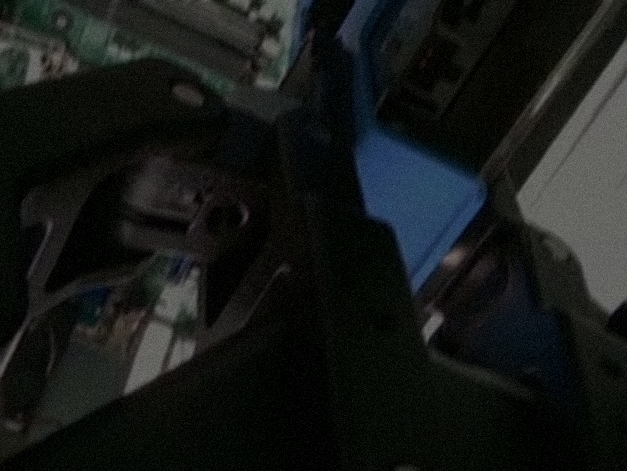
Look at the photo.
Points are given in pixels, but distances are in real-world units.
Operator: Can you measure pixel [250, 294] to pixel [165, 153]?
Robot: 0.021 m
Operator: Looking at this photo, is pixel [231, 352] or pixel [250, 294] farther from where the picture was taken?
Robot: Pixel [250, 294]
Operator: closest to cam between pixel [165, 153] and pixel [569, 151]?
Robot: Pixel [165, 153]
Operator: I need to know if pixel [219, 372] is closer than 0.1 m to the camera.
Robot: Yes
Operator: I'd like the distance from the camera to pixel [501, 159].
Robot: 0.138 m
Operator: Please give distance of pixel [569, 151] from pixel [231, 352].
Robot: 0.412 m
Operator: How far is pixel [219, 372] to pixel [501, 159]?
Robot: 0.079 m
